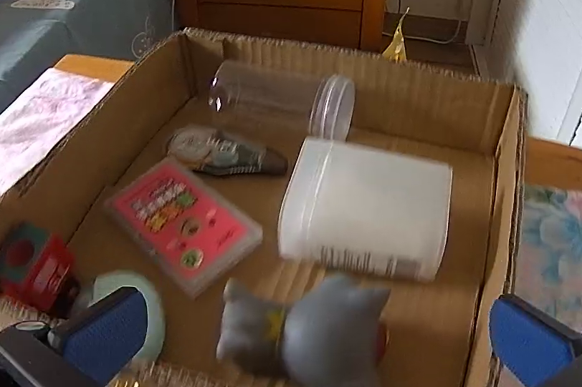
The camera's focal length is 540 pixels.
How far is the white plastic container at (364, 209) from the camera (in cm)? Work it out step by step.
True span ≈ 8.2 cm
Edge pixels: (285, 195), (447, 225)
Apparent span = √((447 - 285)² + (225 - 195)²) = 165 px
Distance from the camera = focal length × true span / apparent span = 540 × 8.2 / 165 = 26.8 cm
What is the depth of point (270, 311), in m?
0.226
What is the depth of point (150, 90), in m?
0.356
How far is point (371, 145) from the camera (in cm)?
37.4
